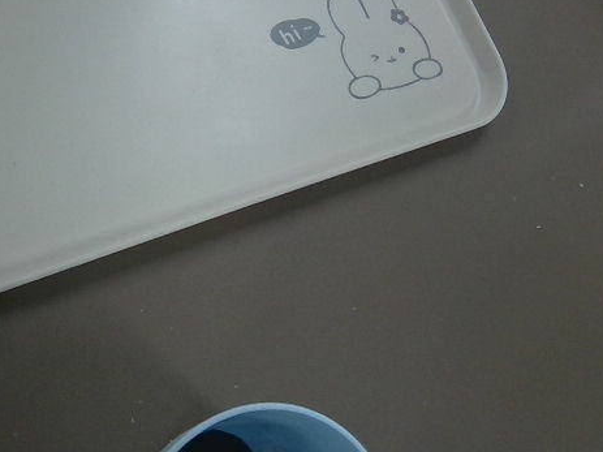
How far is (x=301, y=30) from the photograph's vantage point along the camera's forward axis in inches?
12.21

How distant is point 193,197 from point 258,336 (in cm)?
6.8

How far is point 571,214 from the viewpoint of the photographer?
0.337 meters

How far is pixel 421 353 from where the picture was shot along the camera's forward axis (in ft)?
0.934

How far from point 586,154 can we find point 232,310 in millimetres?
226

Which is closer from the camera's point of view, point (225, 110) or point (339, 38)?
point (225, 110)

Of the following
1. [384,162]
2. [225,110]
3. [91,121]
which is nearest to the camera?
[91,121]

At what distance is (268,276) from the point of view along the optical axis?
270 mm

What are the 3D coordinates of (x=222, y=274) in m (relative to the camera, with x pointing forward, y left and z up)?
(0.263, 0.035, -0.021)

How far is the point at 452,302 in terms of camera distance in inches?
11.71

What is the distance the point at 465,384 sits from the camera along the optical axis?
0.945ft

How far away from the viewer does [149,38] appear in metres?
0.281

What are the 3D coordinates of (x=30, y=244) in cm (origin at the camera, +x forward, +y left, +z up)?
(23.9, 10.9, -0.7)

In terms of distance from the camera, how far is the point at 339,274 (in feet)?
0.923

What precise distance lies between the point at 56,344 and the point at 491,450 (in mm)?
197

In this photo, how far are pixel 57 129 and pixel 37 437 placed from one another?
12.5 cm

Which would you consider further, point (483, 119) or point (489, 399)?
point (483, 119)

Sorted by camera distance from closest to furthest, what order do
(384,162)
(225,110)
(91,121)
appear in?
(91,121)
(225,110)
(384,162)

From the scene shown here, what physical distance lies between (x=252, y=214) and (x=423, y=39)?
0.474ft

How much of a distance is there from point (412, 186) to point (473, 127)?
4.8cm

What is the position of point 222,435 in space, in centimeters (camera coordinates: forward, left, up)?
(23.2, 3.0, -8.0)

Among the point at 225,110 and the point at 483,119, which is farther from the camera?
the point at 483,119

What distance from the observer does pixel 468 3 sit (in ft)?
1.130
